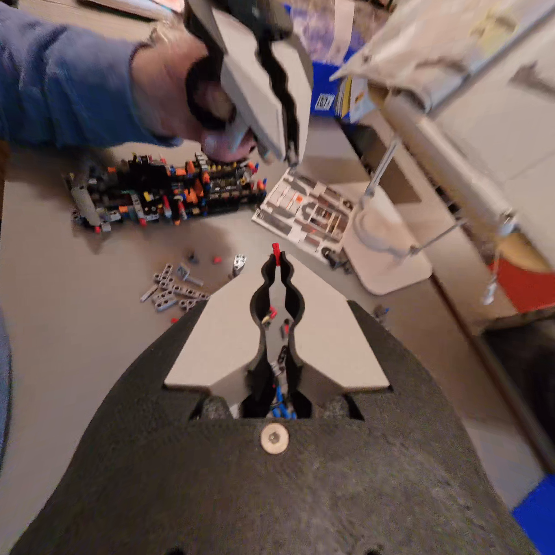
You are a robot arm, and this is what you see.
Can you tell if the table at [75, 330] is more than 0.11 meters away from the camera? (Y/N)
Y.
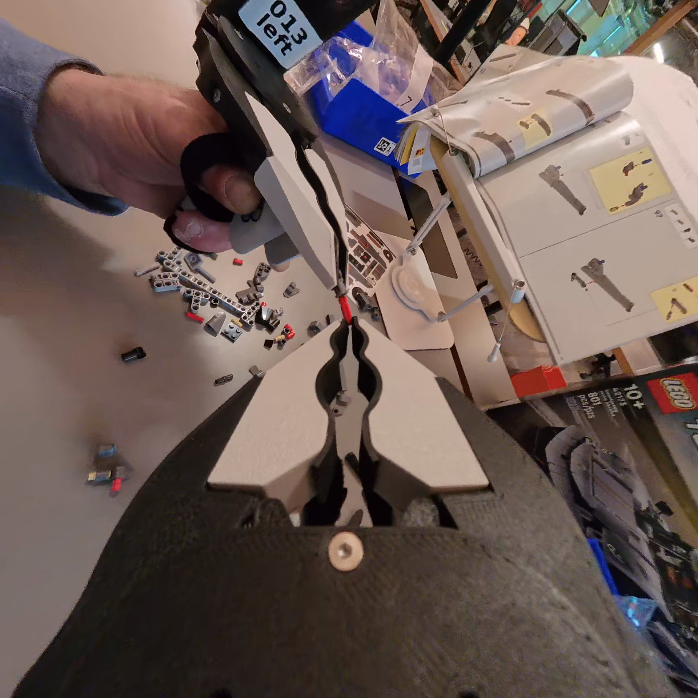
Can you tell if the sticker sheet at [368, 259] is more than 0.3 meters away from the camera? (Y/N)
Y.
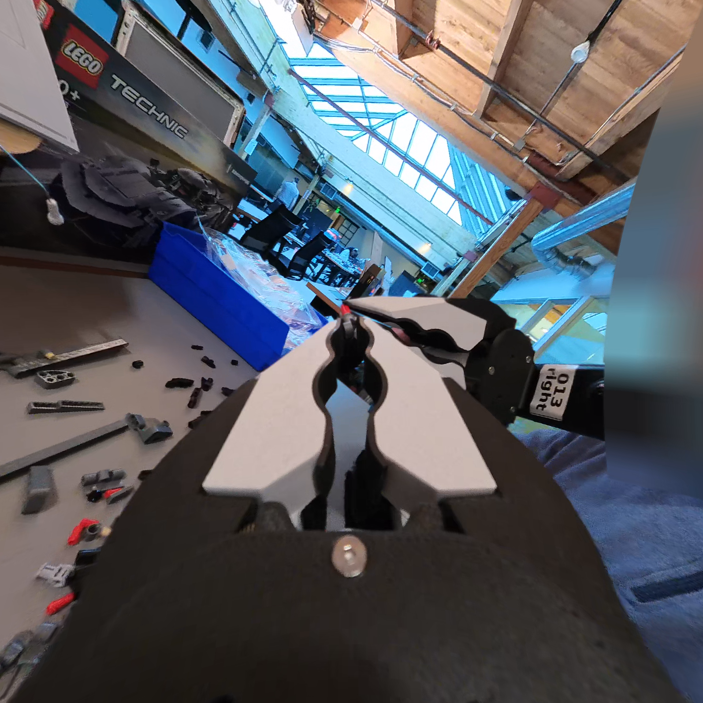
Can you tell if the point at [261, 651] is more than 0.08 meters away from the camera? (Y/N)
N.
